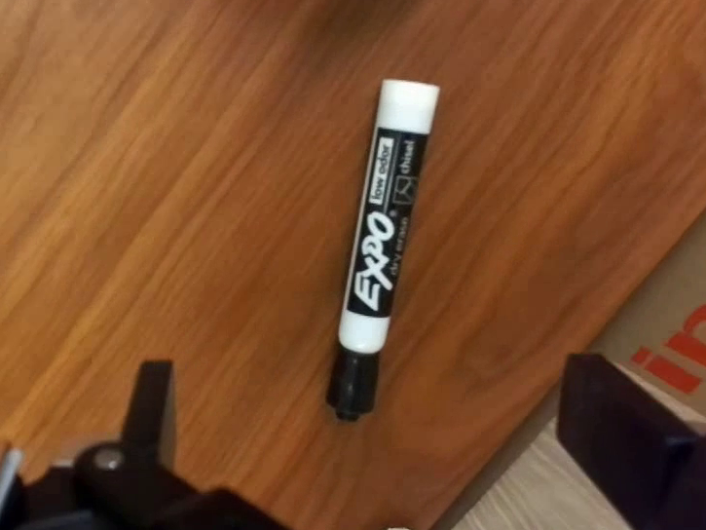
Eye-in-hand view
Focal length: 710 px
Input: farther from camera: the point at (694, 525) than the point at (243, 99)?
Output: No.
Input: What depth does the camera see the point at (270, 97) at in inches? Reply in plain English.
Output: From where the picture was taken, the point at (270, 97) is about 9.3 in away.
Input: quick q: the point at (355, 463) farther from cam than the point at (124, 175)?
Output: Yes.
